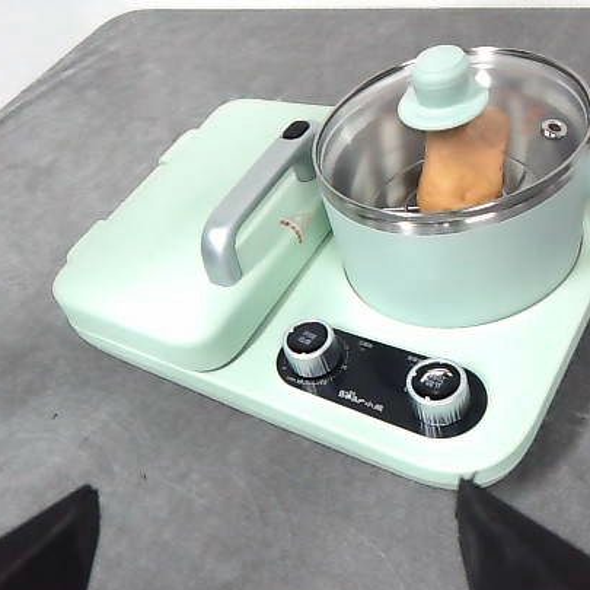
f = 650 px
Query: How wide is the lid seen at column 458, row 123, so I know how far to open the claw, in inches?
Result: 4.0 in.
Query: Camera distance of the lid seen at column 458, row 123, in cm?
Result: 35.7 cm.
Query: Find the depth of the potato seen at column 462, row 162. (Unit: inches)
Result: 14.7 in.
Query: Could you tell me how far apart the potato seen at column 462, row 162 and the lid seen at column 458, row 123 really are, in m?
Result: 0.025 m.
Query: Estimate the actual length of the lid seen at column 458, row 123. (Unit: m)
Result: 0.152 m.
